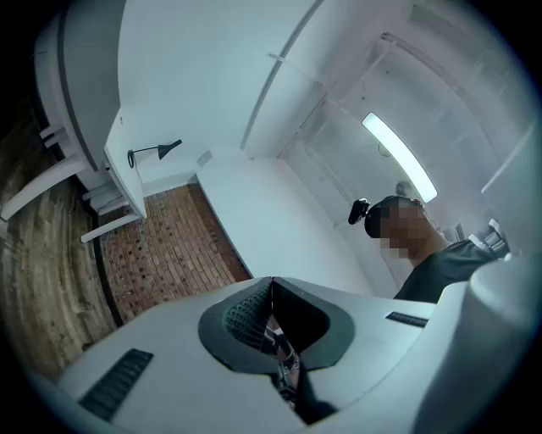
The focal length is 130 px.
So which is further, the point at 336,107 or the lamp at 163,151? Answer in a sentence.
Comparing the point at 336,107 with the lamp at 163,151, the object at greater depth is the point at 336,107.
